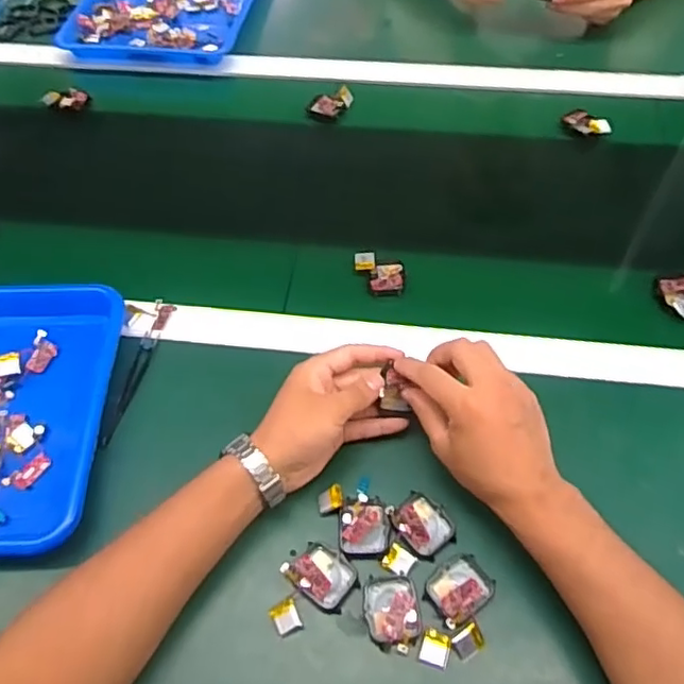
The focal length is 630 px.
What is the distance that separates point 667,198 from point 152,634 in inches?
34.36

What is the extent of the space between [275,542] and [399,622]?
0.356ft

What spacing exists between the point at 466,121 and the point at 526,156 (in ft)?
0.415

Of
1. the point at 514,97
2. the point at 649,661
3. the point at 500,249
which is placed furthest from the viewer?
the point at 500,249

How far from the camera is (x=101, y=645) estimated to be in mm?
397

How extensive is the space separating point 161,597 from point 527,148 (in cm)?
97.3

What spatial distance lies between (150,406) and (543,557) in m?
0.344

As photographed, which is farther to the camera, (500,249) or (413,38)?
(500,249)

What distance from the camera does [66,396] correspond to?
0.543 meters

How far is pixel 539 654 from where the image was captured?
1.407 ft

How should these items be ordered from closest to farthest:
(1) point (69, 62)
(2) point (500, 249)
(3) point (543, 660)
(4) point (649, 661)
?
(4) point (649, 661) → (3) point (543, 660) → (1) point (69, 62) → (2) point (500, 249)

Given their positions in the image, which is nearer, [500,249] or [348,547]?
[348,547]

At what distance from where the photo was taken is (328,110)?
778 mm

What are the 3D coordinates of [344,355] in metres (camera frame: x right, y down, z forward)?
(0.002, 0.010, 0.498)

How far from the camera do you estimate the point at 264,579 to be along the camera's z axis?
1.519 ft

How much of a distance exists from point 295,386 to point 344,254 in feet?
0.647

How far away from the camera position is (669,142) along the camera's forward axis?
866 mm

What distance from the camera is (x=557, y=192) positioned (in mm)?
1110

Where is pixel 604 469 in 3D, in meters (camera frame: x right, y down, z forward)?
(0.211, 0.103, 0.507)

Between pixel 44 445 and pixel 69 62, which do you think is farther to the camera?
pixel 69 62

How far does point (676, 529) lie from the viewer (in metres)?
0.482

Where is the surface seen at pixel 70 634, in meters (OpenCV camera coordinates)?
(-0.167, 0.180, 0.389)

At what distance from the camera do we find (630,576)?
395 millimetres
